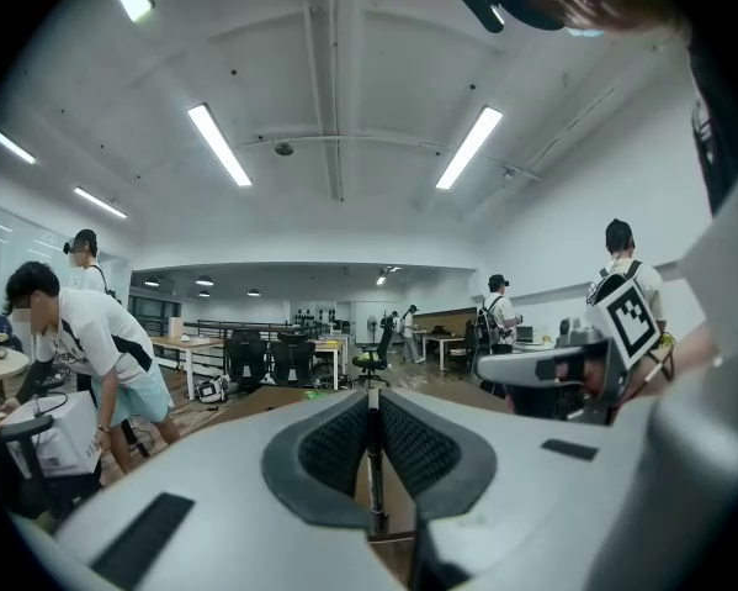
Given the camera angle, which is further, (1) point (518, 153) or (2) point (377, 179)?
(2) point (377, 179)

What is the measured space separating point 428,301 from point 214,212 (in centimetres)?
583.6

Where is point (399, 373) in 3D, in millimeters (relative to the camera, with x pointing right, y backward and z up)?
(695, -3994, -1763)

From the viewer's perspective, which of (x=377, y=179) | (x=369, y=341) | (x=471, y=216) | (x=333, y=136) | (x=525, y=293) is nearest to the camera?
(x=333, y=136)

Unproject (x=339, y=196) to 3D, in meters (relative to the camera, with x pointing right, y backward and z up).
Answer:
(-0.560, -3.246, 1.864)

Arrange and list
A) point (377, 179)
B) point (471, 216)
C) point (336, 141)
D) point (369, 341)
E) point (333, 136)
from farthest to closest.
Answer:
point (369, 341) > point (471, 216) > point (377, 179) > point (336, 141) > point (333, 136)

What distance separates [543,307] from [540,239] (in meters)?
0.992

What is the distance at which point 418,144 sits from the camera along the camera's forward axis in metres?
1.780

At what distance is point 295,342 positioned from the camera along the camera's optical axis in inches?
77.00

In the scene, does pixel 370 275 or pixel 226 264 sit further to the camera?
pixel 370 275

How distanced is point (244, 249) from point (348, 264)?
205.7 cm

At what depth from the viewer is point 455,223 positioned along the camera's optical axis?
3545 millimetres

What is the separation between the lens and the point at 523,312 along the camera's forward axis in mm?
2516

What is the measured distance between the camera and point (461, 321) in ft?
14.187

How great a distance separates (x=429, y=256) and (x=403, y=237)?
1.977 feet

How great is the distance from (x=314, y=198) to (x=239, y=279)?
3214 mm

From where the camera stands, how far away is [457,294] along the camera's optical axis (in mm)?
4455

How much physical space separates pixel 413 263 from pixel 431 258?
0.389m

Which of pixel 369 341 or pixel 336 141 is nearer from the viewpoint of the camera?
pixel 336 141

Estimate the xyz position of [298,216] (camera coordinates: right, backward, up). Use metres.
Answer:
(-1.358, -3.312, 1.526)

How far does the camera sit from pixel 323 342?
10.604ft

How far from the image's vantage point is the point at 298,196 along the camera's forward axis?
3332 mm

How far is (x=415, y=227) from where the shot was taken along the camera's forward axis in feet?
11.358
